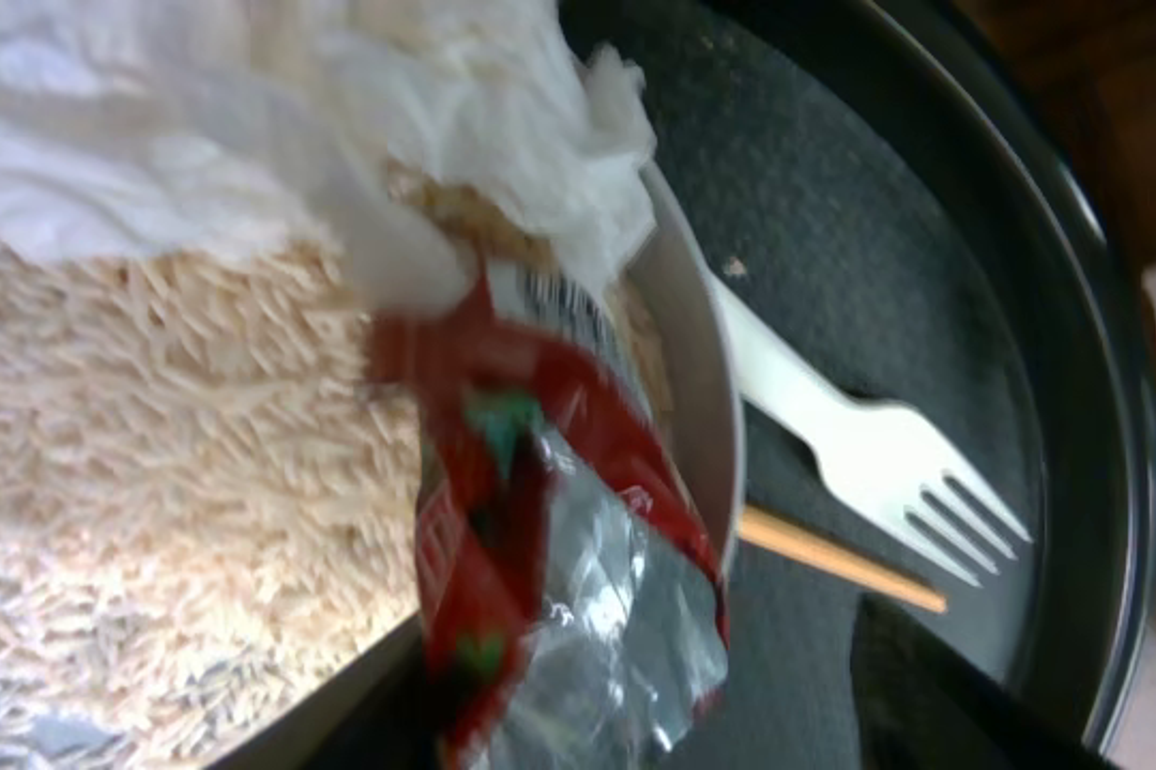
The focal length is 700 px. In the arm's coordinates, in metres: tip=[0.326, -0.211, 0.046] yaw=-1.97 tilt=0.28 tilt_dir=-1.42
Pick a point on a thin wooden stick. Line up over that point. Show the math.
Thin wooden stick: pixel (763, 531)
Going straight down, the gripper lands at: (602, 477)
Gap right in the image ≈ 0.034 m
Gap up in the image ≈ -0.015 m
Image right, in the arm's axes = (cos(yaw), sin(yaw)) = (cos(-1.97), sin(-1.97)) = (-0.389, -0.921)
Image up, in the arm's axes = (-sin(yaw), cos(yaw)) = (0.921, -0.389)
Move = gap right · image right + gap up · image up = 0.034 · (-0.389, -0.921) + (-0.015) · (0.921, -0.389) = (-0.027, -0.025) m
Goal = tip + move = (0.326, -0.211) + (-0.027, -0.025) = (0.299, -0.236) m
Length of the move = √((-0.027)² + (-0.025)²) = 0.037 m
Lined up already (within 0.02 m)? 0.037 ≥ 0.02, so no
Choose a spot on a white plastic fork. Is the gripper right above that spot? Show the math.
White plastic fork: pixel (887, 458)
Going straight down, the gripper lands at: (602, 477)
Gap right in the image ≈ 0.062 m
Gap up in the image ≈ 0.000 m
Image right, in the arm's axes = (cos(yaw), sin(yaw)) = (cos(-1.97), sin(-1.97)) = (-0.389, -0.921)
Image up, in the arm's axes = (-sin(yaw), cos(yaw)) = (0.921, -0.389)
Move = gap right · image right + gap up · image up = 0.062 · (-0.389, -0.921) + 0.000 · (0.921, -0.389) = (-0.024, -0.057) m
Goal = tip + move = (0.326, -0.211) + (-0.024, -0.057) = (0.302, -0.268) m
Length of the move = √((-0.024)² + (-0.057)²) = 0.062 m
Lined up (within 0.02 m)? 0.062 ≥ 0.02, so no
